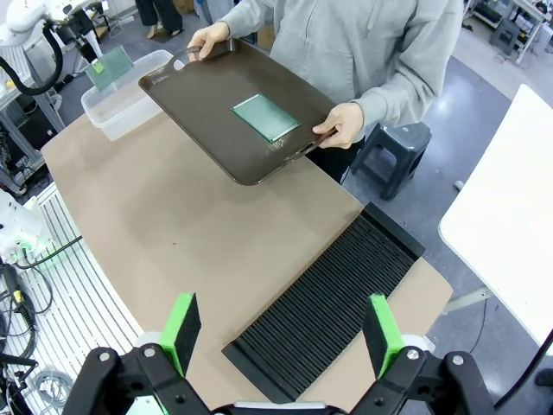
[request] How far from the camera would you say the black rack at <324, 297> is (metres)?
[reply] 0.653m
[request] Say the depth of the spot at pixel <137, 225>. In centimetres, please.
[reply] 73.1cm
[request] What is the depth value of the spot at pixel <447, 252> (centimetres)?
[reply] 166.1cm
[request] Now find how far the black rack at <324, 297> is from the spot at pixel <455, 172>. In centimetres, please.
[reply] 178.5cm
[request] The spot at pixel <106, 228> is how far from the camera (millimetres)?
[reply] 722mm
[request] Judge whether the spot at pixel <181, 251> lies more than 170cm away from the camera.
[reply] no
